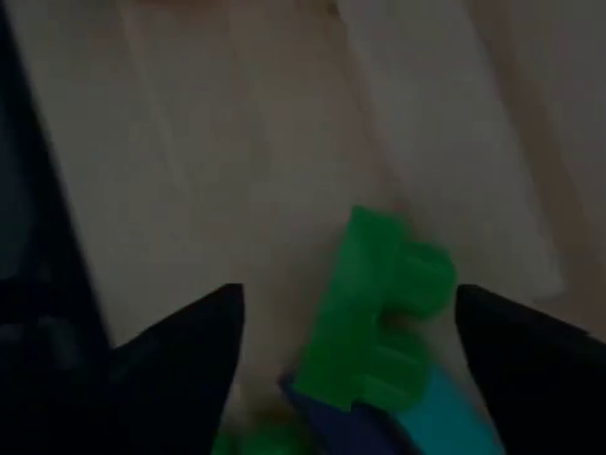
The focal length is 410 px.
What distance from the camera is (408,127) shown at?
162mm

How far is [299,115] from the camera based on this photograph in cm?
17.2

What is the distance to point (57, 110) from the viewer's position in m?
0.20

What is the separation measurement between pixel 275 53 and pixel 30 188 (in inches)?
5.39

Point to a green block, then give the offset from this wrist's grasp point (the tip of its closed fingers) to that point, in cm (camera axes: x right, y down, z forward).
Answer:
(376, 310), offset (1.0, 0.7, 2.1)

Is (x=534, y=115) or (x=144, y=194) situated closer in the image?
(x=534, y=115)

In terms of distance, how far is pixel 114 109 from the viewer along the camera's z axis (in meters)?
0.19

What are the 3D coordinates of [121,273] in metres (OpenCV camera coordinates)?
(-0.085, 0.022, 0.194)

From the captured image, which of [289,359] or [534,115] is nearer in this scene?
[534,115]

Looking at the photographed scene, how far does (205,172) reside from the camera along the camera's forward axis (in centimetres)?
18.2

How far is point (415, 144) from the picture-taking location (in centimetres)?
16.1

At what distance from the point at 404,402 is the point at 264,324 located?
7.0cm

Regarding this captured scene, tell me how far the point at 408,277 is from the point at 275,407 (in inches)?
3.51

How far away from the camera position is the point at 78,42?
19.5 cm

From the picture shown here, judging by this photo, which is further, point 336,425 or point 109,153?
point 109,153

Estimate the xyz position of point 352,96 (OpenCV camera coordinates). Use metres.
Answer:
(0.020, -0.053, 0.166)

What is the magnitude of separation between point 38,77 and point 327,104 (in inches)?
5.69

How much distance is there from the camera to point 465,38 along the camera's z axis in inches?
6.13
